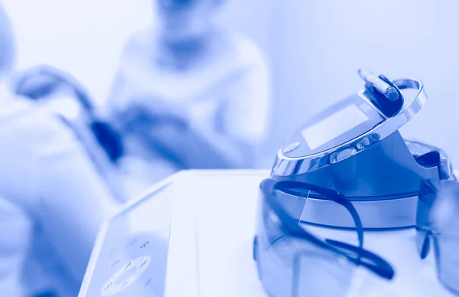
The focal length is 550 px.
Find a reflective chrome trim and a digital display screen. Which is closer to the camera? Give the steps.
Reflective chrome trim: at (357, 142), depth ≈ 52.5 cm
Digital display screen: at (333, 125), depth ≈ 57.9 cm
Compare the depths: 52.5 < 57.9
Answer: reflective chrome trim
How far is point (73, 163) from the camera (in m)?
0.76
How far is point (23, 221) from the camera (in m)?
0.72
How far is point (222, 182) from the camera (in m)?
0.70
